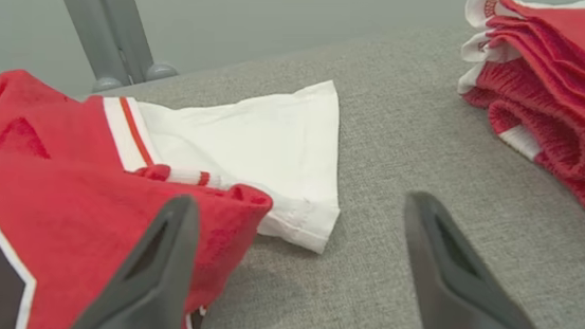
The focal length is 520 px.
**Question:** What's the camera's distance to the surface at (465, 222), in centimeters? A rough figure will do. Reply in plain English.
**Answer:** In camera coordinates, the surface at (465, 222) has a depth of 21cm.

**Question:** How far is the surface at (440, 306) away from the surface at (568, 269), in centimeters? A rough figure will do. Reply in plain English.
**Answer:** The vector from the surface at (440, 306) to the surface at (568, 269) has a length of 13cm.

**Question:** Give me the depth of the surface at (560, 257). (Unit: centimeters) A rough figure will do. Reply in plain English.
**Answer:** As far as I can tell, the surface at (560, 257) is 19cm from the camera.

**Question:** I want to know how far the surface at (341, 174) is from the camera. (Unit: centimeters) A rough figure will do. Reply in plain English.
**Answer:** The estimated depth of the surface at (341, 174) from the camera is 24cm.

